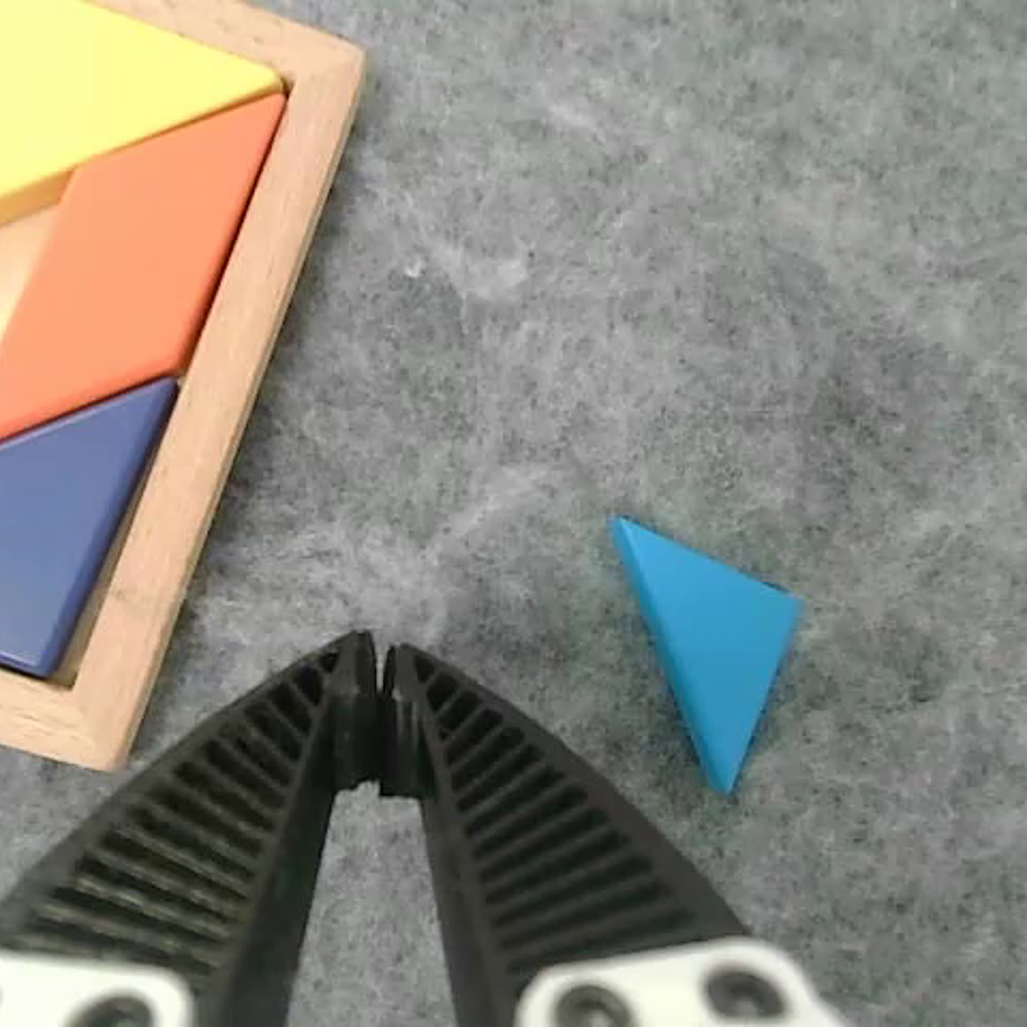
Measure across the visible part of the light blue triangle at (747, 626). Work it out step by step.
Physical span ≈ 2.5 cm
Edge pixels: (661, 660), (801, 606)
Span in the image = √((801 - 661)² + (660 - 606)²) = 150 px
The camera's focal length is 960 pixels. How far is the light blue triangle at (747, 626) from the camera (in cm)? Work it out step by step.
Depth = focal length · physical span / span in the image = 960 · 2.5 / 150 = 16.0 cm
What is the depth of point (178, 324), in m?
0.148
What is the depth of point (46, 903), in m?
0.082
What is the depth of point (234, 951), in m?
0.079
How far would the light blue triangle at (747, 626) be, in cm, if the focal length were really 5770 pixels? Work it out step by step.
Depth = focal length · physical span / span in the image = 5770 · 2.5 / 150 = 96.2 cm
